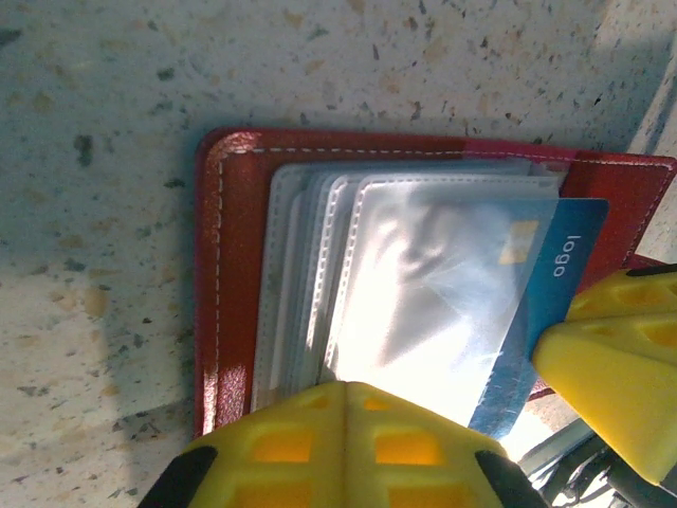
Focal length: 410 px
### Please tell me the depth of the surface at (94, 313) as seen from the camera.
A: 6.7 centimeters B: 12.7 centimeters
A

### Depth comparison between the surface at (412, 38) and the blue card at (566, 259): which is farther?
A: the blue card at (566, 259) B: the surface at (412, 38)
A

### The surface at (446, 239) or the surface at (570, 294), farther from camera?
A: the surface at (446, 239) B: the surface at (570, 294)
B

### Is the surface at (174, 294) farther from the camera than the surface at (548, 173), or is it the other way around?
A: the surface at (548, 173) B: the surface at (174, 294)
A

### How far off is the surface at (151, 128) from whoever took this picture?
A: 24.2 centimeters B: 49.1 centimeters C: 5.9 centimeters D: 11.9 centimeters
C

